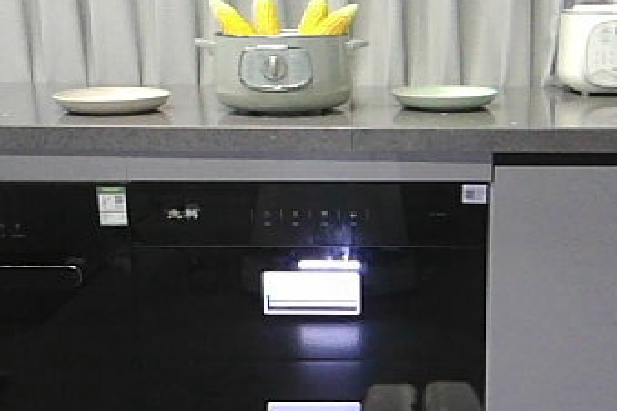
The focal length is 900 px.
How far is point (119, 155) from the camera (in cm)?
146.3
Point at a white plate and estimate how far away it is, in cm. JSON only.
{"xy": [101, 99], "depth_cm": 164.7}
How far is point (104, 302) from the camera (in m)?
1.52
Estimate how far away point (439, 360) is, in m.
1.53
